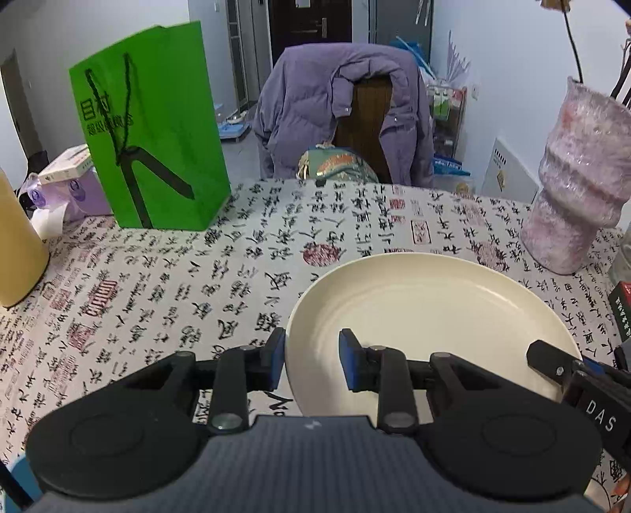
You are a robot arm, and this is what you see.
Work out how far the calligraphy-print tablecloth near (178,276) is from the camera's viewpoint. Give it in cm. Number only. 32.7
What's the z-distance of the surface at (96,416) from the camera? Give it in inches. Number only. 1.9
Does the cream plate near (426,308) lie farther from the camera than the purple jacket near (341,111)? nope
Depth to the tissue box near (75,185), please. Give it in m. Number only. 0.379
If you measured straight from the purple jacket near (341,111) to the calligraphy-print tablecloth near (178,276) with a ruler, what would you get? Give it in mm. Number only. 765
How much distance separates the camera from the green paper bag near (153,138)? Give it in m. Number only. 0.293
